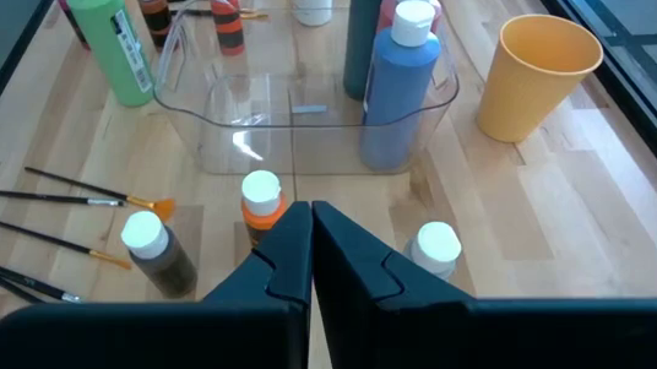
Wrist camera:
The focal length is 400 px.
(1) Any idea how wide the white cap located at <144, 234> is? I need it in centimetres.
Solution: ~3.2 centimetres
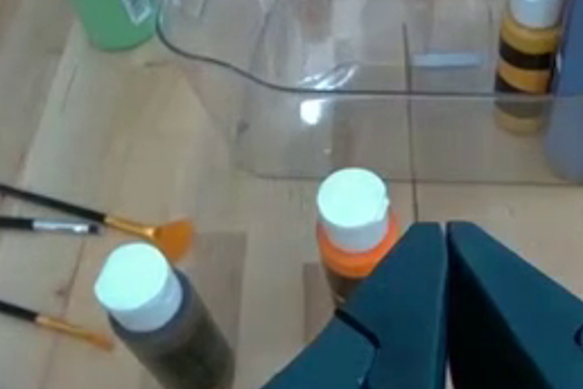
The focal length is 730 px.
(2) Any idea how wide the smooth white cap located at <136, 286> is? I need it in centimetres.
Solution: ~3.2 centimetres
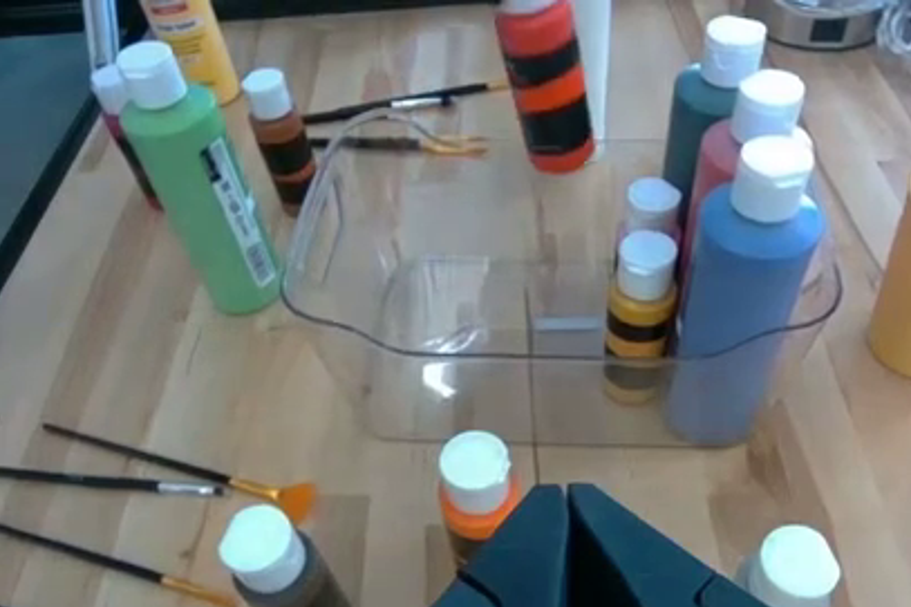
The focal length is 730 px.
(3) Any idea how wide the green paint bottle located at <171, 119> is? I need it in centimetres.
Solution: ~4.7 centimetres
